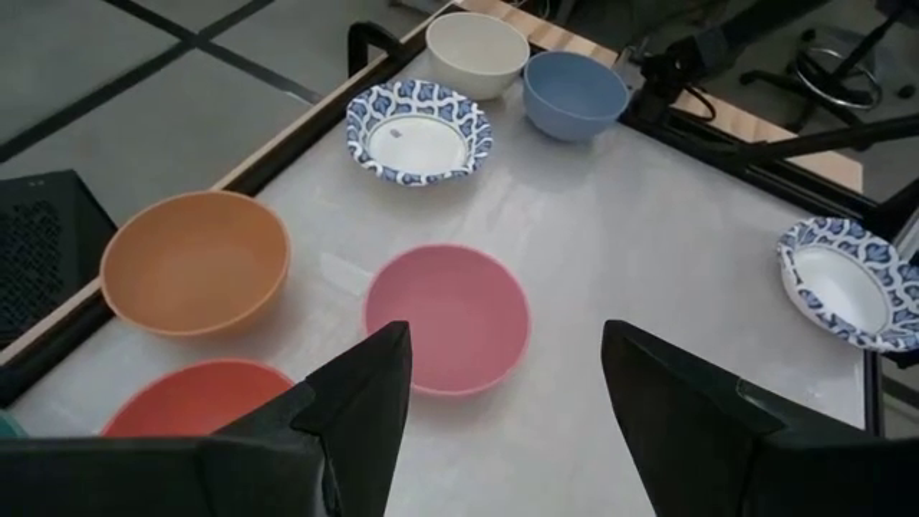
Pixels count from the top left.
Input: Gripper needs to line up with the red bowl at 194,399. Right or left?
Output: Left.
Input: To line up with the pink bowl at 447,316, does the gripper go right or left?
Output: Left.
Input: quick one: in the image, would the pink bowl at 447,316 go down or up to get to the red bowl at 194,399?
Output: Down.
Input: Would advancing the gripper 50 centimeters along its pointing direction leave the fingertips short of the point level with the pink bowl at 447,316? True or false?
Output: False.
